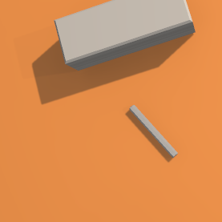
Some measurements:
<question>Depth of point (x=190, y=36) from the viewer? Reply in plain English.</question>
<answer>The depth is 18.5 cm.</answer>
<question>Depth of point (x=110, y=40) from the viewer? Reply in plain English.</question>
<answer>The depth is 17.7 cm.</answer>
<question>Depth of the block located at (x=124, y=25) from the viewer? Reply in plain English.</question>
<answer>The depth is 17.6 cm.</answer>
